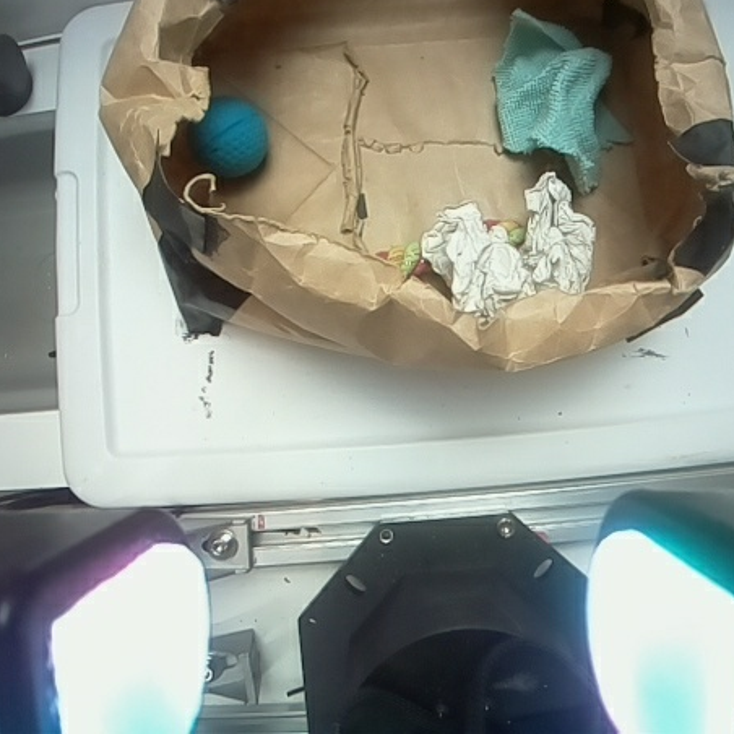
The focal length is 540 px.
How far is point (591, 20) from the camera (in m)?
0.303
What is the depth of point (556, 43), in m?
0.279
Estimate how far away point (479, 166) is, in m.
0.296
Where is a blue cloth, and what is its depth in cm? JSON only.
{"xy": [552, 91], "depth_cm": 27.2}
